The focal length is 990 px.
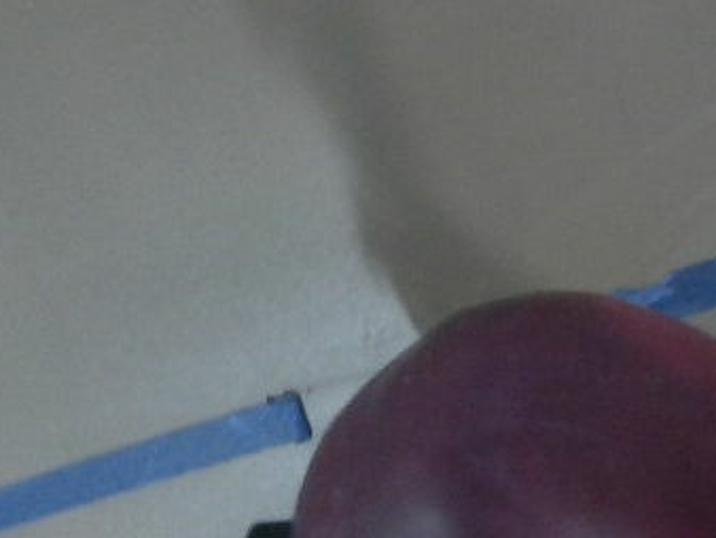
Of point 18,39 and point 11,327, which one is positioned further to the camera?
point 11,327

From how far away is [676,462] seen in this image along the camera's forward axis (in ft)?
0.378

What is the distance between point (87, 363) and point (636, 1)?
0.123 meters

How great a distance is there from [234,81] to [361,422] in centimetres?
6.5

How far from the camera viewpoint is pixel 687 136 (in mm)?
160

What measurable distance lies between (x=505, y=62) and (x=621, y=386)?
0.062m

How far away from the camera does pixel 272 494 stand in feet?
0.682

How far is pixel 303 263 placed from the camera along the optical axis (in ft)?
0.599

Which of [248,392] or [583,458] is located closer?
[583,458]

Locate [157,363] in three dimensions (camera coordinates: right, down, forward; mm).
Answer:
(-38, 18, 197)

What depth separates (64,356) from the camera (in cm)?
20.0

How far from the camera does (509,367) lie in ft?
0.421

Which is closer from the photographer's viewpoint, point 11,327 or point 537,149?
point 537,149

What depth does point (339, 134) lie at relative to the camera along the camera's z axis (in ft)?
0.558

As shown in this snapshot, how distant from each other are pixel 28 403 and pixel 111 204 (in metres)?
0.049

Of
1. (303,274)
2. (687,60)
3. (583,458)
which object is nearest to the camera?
(583,458)

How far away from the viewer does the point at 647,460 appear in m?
0.115

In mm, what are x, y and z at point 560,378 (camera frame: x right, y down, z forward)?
(26, 14, 125)

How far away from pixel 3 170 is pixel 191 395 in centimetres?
5.5

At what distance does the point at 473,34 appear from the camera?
0.520 feet

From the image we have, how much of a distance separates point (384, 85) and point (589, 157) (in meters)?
0.037

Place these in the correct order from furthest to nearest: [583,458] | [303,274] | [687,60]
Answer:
[303,274]
[687,60]
[583,458]

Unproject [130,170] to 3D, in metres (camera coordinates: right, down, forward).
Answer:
(-0.040, -0.018, 0.179)
